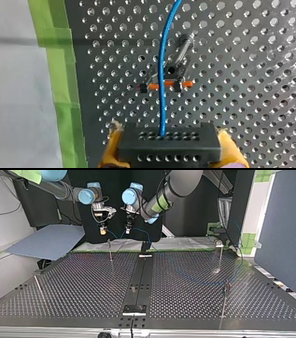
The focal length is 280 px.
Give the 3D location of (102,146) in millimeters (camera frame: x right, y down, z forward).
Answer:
(-71, 96, 434)

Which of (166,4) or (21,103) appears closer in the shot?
(166,4)

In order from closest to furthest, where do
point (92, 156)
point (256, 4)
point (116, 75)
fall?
point (256, 4) < point (116, 75) < point (92, 156)

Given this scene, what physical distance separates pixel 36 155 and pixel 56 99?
0.12 m

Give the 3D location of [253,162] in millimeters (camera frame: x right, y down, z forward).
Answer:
(150, 112, 386)

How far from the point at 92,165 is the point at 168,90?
18.7 centimetres

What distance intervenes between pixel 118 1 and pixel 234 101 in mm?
194

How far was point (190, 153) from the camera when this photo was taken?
107mm

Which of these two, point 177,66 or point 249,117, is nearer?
point 177,66

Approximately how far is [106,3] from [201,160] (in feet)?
0.95

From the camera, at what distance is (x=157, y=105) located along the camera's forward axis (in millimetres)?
389

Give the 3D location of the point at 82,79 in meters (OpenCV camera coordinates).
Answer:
(-0.091, -0.006, 0.402)

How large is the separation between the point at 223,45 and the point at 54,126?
283 millimetres

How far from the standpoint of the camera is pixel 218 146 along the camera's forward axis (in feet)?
0.35

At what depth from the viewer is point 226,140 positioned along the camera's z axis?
12.0 cm

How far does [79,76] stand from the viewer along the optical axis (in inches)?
15.82

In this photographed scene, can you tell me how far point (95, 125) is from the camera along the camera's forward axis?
424 millimetres

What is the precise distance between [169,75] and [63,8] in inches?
8.05

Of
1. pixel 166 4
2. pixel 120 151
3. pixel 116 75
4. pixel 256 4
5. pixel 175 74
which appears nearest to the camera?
pixel 120 151

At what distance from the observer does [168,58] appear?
36.2 centimetres

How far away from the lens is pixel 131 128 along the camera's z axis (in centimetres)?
12.3

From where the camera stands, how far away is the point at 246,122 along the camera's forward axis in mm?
366

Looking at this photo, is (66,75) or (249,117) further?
(66,75)
